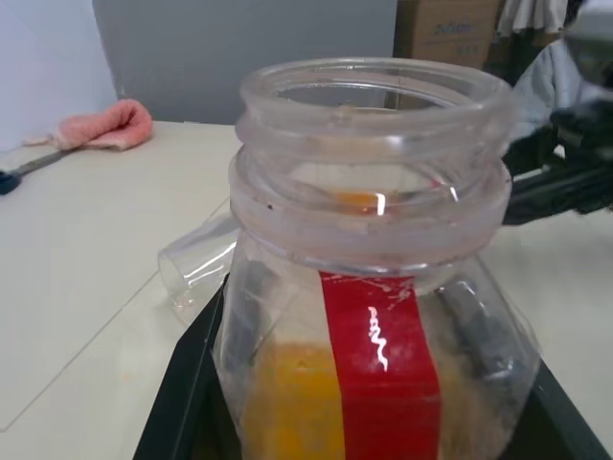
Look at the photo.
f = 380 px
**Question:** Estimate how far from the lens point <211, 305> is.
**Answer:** The camera is 7.6 centimetres from point <211, 305>.

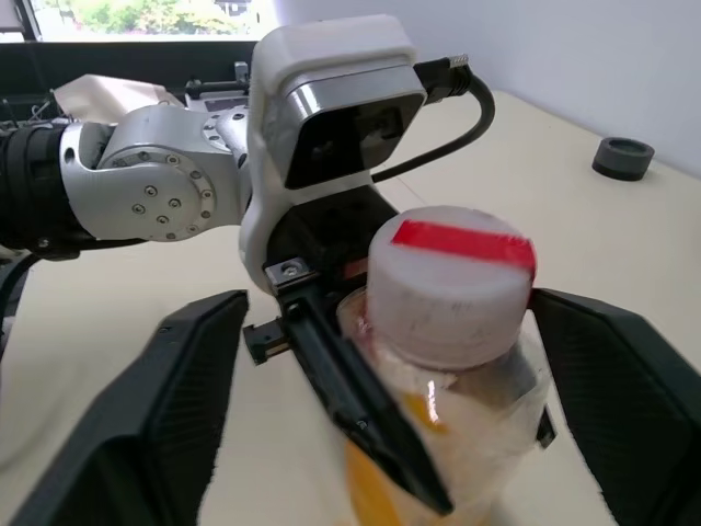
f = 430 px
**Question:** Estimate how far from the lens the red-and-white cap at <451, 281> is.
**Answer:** The camera is 9.6 centimetres from the red-and-white cap at <451, 281>.

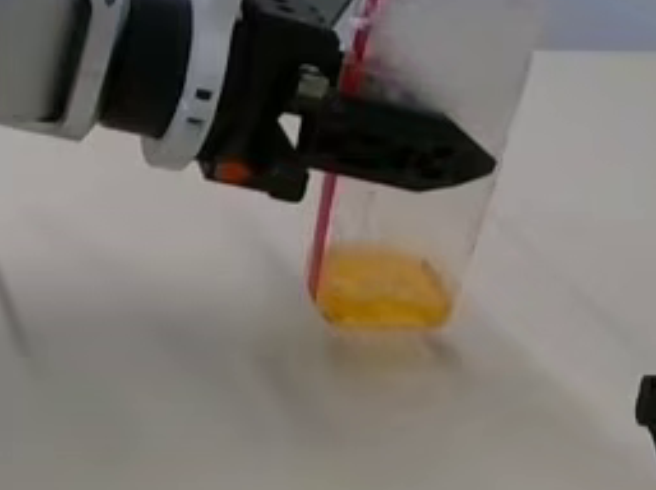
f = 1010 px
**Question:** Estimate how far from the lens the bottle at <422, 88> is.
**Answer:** The camera is 34.6 centimetres from the bottle at <422, 88>.

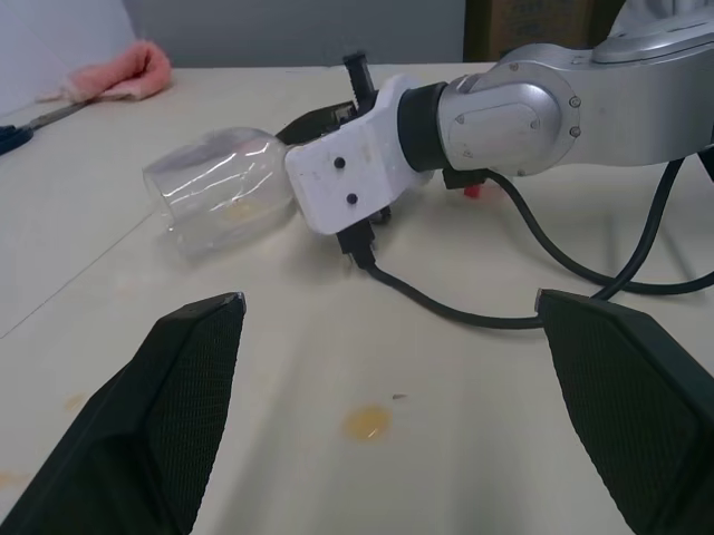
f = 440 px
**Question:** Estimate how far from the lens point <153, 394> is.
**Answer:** The camera is 6.2 centimetres from point <153, 394>.

